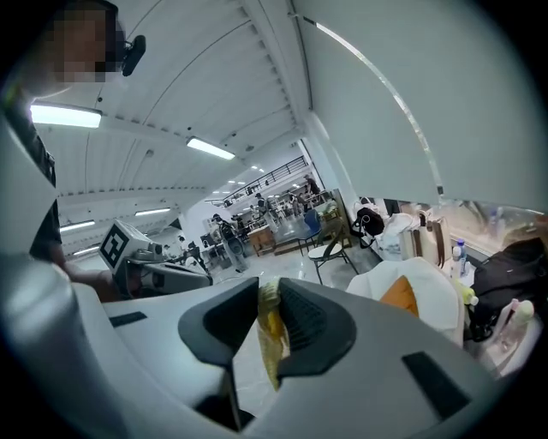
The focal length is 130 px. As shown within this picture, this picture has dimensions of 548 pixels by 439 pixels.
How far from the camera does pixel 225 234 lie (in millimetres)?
3060

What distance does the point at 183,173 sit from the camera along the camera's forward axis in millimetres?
2904

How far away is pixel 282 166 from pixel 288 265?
11.927 ft

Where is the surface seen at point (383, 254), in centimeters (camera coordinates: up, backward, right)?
(-41.5, -111.6, 121.6)

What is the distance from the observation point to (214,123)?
1.887 m

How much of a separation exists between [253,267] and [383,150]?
3248 millimetres

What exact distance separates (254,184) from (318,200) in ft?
7.852

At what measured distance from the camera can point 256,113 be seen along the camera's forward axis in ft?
6.865

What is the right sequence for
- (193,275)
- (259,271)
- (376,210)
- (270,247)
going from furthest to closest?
(270,247) > (259,271) > (376,210) > (193,275)

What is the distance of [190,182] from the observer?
3.485 metres

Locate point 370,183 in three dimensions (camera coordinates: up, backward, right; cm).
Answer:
(38.4, -128.1, 116.7)

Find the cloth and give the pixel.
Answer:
[269, 339]

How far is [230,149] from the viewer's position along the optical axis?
2895mm

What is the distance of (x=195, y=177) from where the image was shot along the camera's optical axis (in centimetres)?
336.9

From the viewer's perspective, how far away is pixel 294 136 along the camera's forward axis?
3103 millimetres

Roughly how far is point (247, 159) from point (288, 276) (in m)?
3.247

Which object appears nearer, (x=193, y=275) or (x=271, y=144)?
(x=193, y=275)

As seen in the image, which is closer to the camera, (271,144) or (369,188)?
(369,188)
